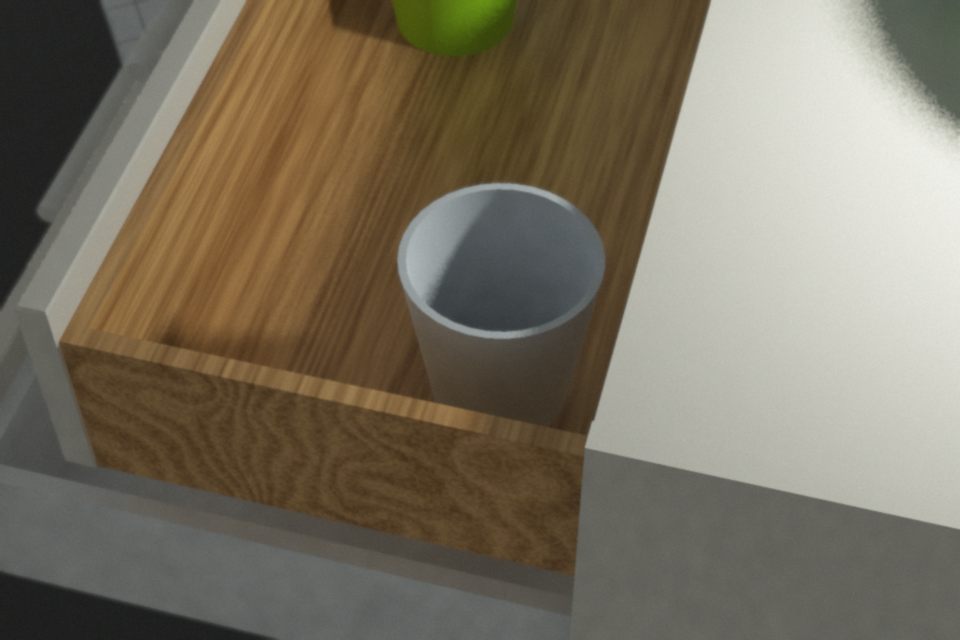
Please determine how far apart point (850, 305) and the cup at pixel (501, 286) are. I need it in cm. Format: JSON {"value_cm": 15.0}
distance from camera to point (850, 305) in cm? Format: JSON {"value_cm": 54.2}
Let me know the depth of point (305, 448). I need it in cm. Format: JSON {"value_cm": 58.1}
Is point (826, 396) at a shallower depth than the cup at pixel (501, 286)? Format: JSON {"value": true}
